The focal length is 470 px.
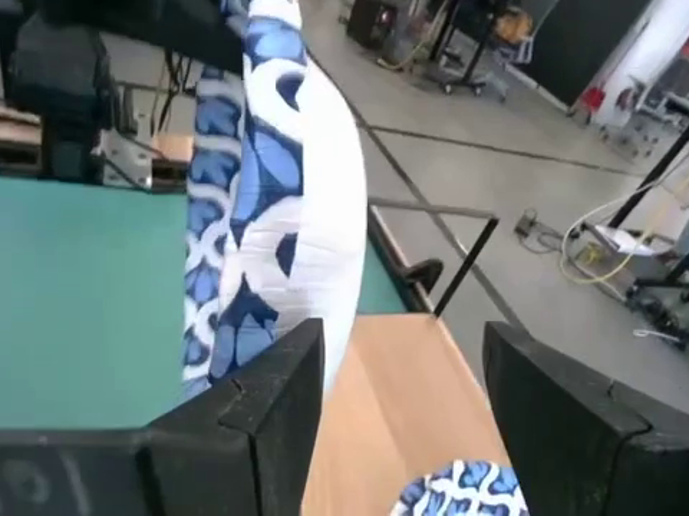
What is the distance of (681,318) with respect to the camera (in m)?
2.96

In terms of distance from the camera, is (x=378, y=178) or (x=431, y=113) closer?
(x=378, y=178)

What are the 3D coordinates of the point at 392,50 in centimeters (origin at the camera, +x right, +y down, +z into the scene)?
(55.2, -236.6, 533.2)

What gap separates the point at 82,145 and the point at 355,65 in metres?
4.82

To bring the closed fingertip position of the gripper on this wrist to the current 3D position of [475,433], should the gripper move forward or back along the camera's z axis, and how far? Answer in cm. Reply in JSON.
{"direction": "forward", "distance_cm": 29.7}

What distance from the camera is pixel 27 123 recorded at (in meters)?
0.58

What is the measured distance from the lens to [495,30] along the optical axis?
591.1 centimetres

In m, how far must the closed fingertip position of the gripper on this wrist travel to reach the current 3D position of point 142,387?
0.34

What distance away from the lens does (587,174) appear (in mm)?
4788

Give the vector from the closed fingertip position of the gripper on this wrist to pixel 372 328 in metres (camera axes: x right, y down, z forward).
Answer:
(0.013, 0.051, 0.356)

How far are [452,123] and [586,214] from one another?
152.2cm

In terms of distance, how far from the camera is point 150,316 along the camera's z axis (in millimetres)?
442

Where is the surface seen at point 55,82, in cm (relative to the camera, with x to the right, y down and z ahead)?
(-27.9, -17.0, 46.0)

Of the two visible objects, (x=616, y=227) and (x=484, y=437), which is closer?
(x=484, y=437)

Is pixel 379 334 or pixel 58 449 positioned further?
pixel 379 334

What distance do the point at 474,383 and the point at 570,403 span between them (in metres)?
0.41

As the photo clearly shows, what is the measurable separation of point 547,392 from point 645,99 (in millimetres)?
6783

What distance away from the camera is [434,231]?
2821 mm

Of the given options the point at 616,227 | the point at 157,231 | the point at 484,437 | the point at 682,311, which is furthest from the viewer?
the point at 616,227

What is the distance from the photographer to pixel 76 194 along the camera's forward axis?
534mm

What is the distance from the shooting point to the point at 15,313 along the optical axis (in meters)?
0.40

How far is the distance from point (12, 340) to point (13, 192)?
0.659ft

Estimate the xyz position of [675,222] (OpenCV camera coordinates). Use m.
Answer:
(2.404, -0.256, 3.294)

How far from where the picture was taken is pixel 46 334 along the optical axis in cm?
39.4

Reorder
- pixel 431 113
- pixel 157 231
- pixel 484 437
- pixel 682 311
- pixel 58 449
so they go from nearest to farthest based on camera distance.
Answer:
1. pixel 58 449
2. pixel 484 437
3. pixel 157 231
4. pixel 682 311
5. pixel 431 113

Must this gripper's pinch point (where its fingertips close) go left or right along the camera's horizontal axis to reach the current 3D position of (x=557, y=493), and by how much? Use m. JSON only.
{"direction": "right", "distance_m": 0.019}

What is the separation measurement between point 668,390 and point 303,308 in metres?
2.85
